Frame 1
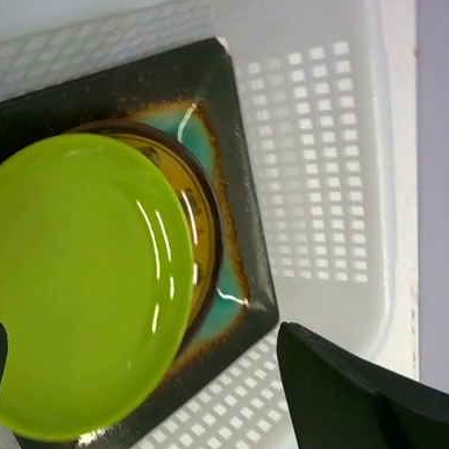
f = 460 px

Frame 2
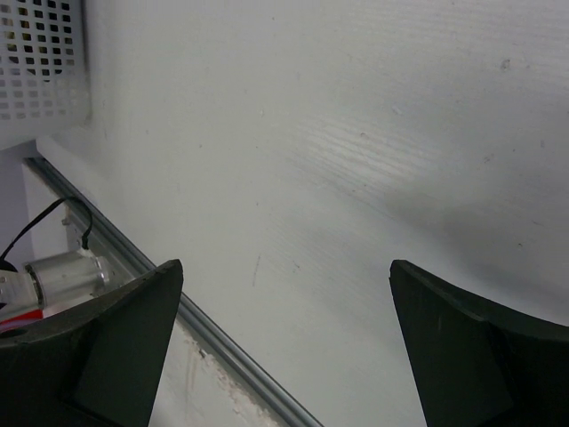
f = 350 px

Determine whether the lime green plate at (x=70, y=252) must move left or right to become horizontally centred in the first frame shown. right
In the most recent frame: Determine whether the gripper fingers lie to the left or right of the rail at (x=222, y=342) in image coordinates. right
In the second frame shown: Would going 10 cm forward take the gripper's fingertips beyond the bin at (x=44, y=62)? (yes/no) no
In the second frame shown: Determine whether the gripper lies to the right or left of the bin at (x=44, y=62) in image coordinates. right
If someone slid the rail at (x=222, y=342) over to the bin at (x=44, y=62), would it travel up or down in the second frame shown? up
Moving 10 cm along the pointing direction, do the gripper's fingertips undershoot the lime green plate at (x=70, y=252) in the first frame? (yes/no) no
